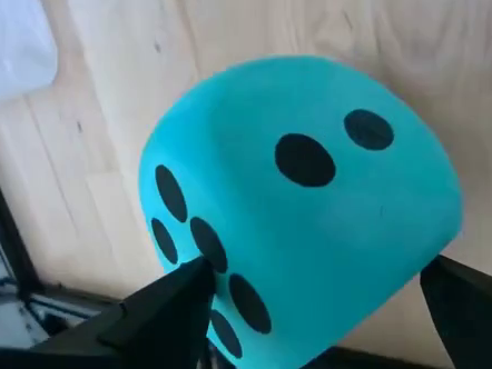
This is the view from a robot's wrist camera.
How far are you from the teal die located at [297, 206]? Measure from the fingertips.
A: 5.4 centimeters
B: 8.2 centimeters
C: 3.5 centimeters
C
